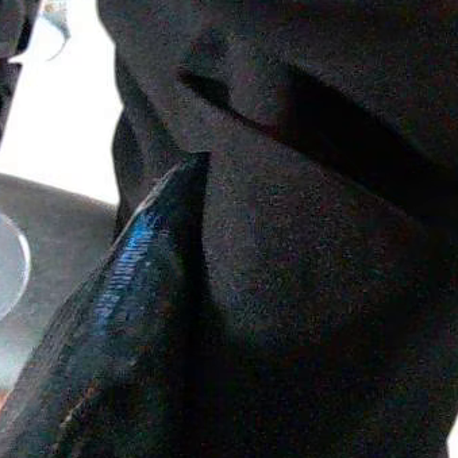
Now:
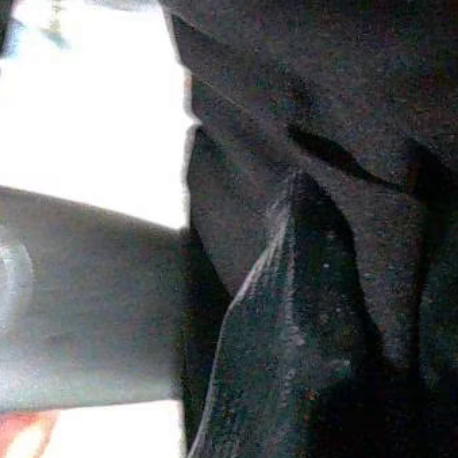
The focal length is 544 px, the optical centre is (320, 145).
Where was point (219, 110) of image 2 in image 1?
on the gripper
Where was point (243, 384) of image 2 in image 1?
on the gripper
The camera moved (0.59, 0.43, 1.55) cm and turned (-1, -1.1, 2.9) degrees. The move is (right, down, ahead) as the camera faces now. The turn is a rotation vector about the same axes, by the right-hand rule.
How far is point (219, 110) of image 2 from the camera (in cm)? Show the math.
Same point in image 1: it moves with the camera, so can't triangulate
Depth by eye ≈ 10.9 cm
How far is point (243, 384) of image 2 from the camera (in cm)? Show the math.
Same point in image 1: it moves with the camera, so can't triangulate
Depth by eye ≈ 5.7 cm
